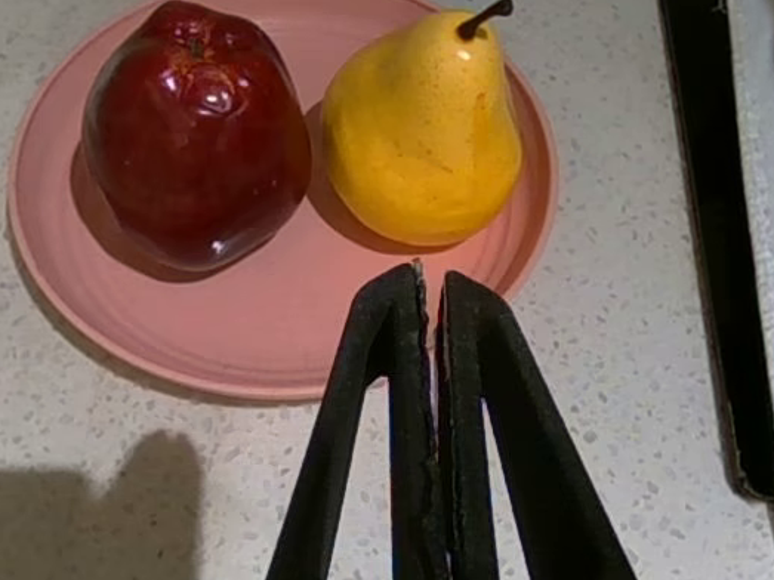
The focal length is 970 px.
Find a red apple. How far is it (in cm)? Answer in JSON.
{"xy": [194, 114], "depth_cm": 28.9}
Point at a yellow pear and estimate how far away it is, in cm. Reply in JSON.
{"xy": [418, 107], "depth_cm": 30.2}
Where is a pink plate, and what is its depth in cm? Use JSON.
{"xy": [234, 332], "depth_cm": 34.2}
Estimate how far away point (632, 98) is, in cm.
40.6
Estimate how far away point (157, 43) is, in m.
0.29
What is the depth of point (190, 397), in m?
0.33
